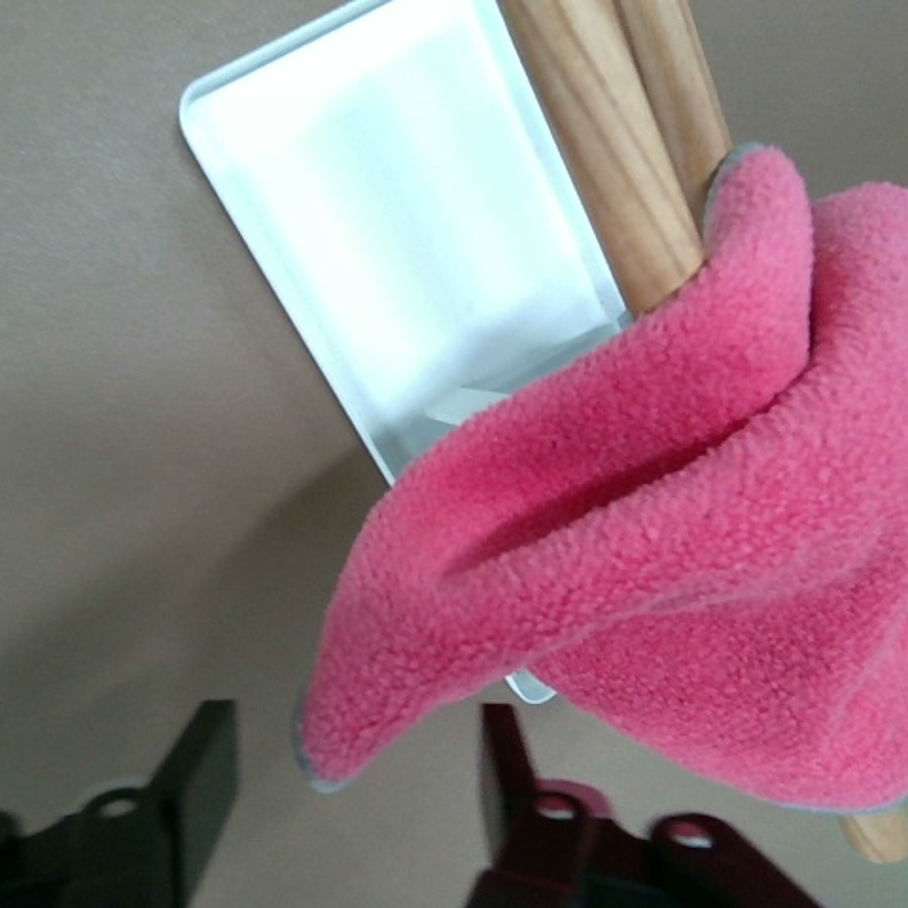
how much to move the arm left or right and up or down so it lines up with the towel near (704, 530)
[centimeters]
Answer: 5.6 right / 5.6 up
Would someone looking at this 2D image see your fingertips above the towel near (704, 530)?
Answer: no
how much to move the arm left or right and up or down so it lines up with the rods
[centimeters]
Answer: 4.0 right / 11.5 up
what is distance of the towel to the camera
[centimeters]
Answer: 11.2
